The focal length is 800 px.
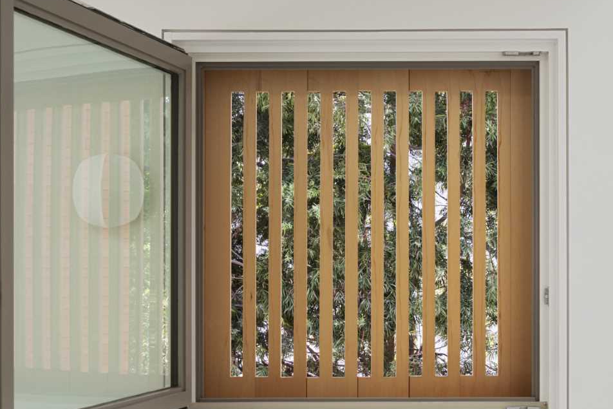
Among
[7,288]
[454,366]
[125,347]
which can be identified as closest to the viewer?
[7,288]

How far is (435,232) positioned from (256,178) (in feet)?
1.67

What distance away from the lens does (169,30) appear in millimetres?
2039

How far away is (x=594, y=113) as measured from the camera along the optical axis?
195 centimetres

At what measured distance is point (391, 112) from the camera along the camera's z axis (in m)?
2.21

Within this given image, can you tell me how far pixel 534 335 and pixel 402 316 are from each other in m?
0.35

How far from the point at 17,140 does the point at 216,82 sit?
0.79 metres

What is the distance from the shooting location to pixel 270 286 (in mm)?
2185

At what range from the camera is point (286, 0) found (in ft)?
6.64

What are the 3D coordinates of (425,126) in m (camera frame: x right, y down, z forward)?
(0.32, -0.21, 2.19)

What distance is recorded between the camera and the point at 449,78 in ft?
7.18

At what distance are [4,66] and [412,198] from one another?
1105 mm

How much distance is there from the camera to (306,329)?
85.5 inches

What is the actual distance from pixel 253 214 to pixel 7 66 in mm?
864

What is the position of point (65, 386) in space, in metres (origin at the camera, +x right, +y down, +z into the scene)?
(-0.48, 0.37, 1.63)

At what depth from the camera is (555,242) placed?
77.3 inches

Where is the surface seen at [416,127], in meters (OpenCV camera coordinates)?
(0.30, -0.21, 2.20)

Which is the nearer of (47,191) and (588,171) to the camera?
(47,191)

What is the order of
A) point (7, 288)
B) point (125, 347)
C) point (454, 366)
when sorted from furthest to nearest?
point (454, 366), point (125, 347), point (7, 288)

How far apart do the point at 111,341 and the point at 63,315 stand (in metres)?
0.16

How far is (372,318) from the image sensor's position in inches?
85.1

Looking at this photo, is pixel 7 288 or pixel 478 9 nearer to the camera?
pixel 7 288
